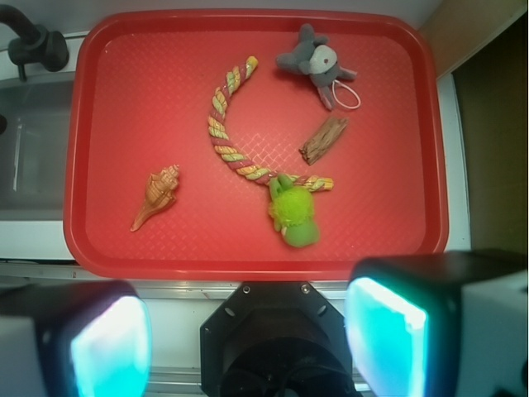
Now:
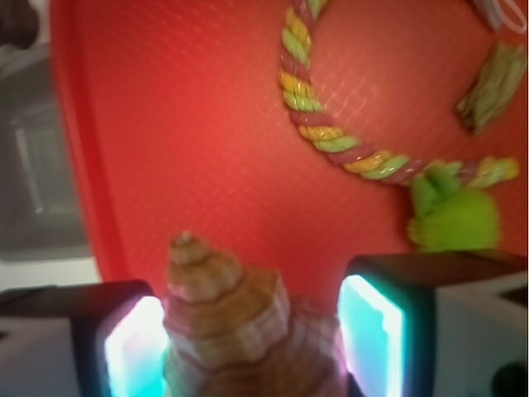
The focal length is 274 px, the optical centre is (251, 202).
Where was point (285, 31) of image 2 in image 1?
[214, 97]
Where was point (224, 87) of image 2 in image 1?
[177, 119]
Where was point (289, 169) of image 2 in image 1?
[207, 170]
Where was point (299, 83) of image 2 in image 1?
[217, 123]
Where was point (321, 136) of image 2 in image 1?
[225, 151]
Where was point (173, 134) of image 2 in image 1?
[141, 140]
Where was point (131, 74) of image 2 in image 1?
[123, 102]
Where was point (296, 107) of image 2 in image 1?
[213, 135]
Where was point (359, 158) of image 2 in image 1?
[244, 166]
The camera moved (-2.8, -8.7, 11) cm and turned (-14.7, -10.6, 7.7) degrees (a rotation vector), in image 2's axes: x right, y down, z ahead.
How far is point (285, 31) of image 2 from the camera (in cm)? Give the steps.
Same point in image 1: (214, 97)
Lens distortion: too large to triangulate
Depth ≈ 15.4 cm
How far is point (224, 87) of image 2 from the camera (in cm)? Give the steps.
Same point in image 1: (177, 119)
Lens distortion: small
With the camera's turn undone = (177, 119) rotated by (14.7, 10.6, -7.7) degrees = (208, 48)
Shift in y = 48 - 87 = -39 px
Pixels from centre = 48 - 202 = -154 px
Depth = (focal length × move down - pixels from centre × move ahead) / shift = (274 × (-8.7) - (-154) × 11) / (-39) = (-2383.8 - (-1694)) / (-39) = -689.8 / (-39) = 17.7 cm
